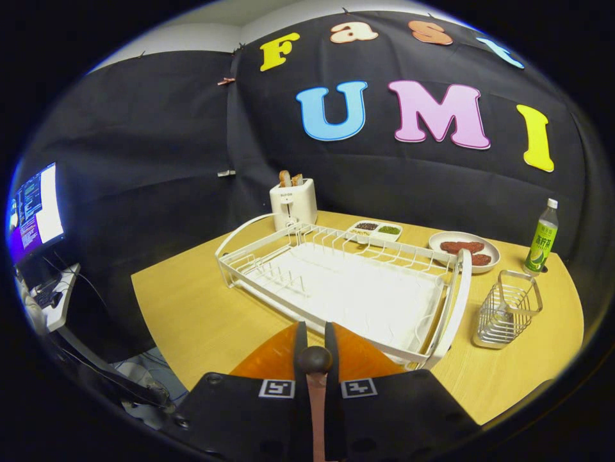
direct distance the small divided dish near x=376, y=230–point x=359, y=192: 22.4cm.
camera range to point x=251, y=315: 31.1cm.
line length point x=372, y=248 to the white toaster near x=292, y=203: 26.1cm.
